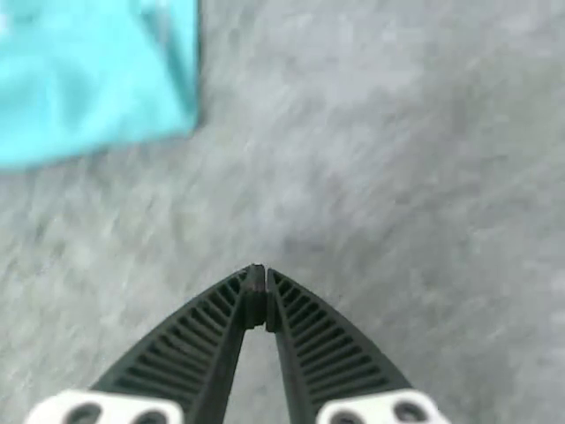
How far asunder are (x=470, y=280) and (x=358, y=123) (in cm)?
7.5

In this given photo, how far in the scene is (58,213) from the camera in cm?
16.3

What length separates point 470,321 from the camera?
0.477 ft

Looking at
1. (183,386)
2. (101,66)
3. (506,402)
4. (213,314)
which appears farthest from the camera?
(101,66)

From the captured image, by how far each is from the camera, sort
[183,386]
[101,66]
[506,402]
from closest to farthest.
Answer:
1. [183,386]
2. [506,402]
3. [101,66]

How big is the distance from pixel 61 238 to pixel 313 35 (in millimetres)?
135

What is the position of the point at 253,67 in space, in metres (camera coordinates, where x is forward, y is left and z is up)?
(0.172, 0.016, 0.062)

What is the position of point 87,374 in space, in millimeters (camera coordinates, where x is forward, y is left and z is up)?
(148, 75, -60)

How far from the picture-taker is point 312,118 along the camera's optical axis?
165 millimetres

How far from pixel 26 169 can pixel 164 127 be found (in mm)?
63

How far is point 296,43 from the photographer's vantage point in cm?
17.3

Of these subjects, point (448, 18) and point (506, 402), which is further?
point (448, 18)

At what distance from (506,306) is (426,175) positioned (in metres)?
0.06

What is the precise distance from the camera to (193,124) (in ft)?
0.54

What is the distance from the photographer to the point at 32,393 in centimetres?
14.7

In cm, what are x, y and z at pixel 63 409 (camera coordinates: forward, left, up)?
(6.9, 4.0, -3.4)

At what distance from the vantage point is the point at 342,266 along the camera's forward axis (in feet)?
0.50

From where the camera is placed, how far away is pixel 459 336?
144 mm

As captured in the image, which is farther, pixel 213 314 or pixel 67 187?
pixel 67 187

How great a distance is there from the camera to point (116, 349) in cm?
15.0

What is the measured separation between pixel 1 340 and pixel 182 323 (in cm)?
10.1

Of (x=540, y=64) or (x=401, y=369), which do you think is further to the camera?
(x=540, y=64)
